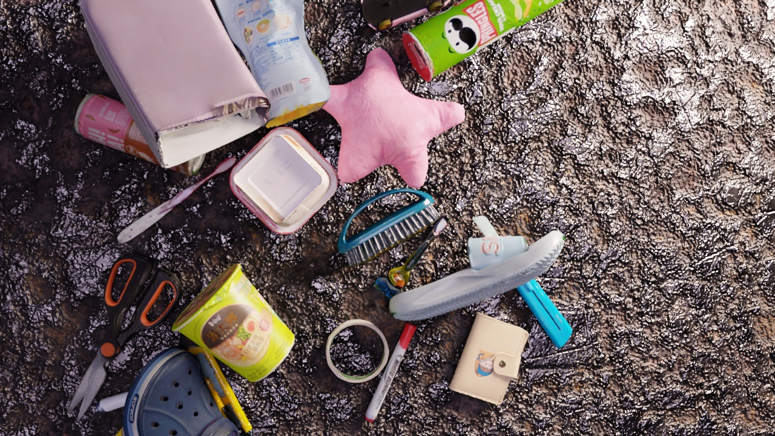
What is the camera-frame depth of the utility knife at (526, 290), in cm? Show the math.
Opposite edges: (481, 215), (565, 343)
True size across the line of sight ≈ 21.7 cm
Size in pixels = √((565 − 481)² + (343 − 215)²) = 153 px
Focal length ≈ 560 px
Depth = focal length × true size ÷ size in pixels = 560 × 21.7 ÷ 153 = 79.4 cm
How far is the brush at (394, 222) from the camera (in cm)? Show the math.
Opposite edges: (337, 248), (431, 196)
True size across the line of sight ≈ 14.2 cm
Size in pixels = √((431 − 337)² + (248 − 196)²) = 107 px
Depth = focal length × true size ÷ size in pixels = 560 × 14.2 ÷ 107 = 74.3 cm
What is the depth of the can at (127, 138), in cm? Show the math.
Opposite edges: (77, 110), (204, 159)
True size across the line of sight ≈ 17.1 cm
Size in pixels = √((204 − 77)² + (159 − 110)²) = 136 px
Depth = focal length × true size ÷ size in pixels = 560 × 17.1 ÷ 136 = 70.4 cm
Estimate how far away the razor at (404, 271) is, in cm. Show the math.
Opposite edges: (376, 288), (448, 219)
True size across the line of sight ≈ 13.7 cm
Size in pixels = √((448 − 376)² + (288 − 219)²) = 100 px
Depth = focal length × true size ÷ size in pixels = 560 × 13.7 ÷ 100 = 76.7 cm
